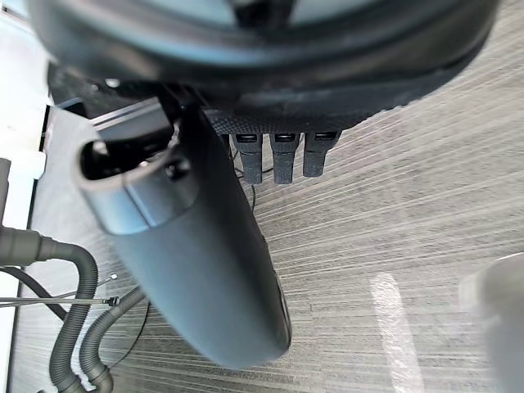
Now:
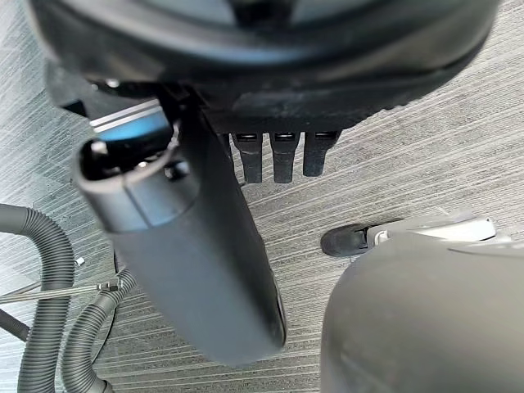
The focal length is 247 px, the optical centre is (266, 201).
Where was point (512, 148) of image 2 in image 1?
[462, 226]
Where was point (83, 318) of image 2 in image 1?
[99, 319]
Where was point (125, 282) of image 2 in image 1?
[133, 297]
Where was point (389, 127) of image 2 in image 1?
[352, 193]
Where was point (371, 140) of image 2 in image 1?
[336, 203]
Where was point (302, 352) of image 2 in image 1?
[267, 383]
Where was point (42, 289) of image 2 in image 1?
[75, 297]
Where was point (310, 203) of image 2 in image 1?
[285, 251]
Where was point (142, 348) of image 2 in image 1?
[159, 349]
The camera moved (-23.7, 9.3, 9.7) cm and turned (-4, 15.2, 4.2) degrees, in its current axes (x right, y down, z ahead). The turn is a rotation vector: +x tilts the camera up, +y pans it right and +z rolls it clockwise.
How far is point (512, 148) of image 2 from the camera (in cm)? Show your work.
Same point in image 1: (462, 226)
Lens distortion: small
With the camera's turn undone = (462, 226) rotated by (4, -15.2, -4.2) degrees = (372, 196)
Disparity in x = 372 - 512 = -140 px
Pixels from centre = 372 - 266 = 106 px
Depth = (focal length × move right - pixels from centre × move ahead) / disparity = (247 × (-23.7) - 106 × 9.7) / (-140) = (-5853.9 - 1028.2) / (-140) = -6882.1 / (-140) = 49.2 cm
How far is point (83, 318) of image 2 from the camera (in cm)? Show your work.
Same point in image 1: (99, 319)
Lens distortion: small
With the camera's turn undone = (99, 319) rotated by (4, -15.2, -4.2) degrees = (1, 342)
Disparity in x = 1 - 83 = -82 px
Pixels from centre = 1 - 266 = -265 px
Depth = (focal length × move right - pixels from centre × move ahead) / disparity = (247 × (-23.7) - (-265) × 9.7) / (-82) = (-5853.9 - (-2570.5)) / (-82) = -3283.4 / (-82) = 40.0 cm
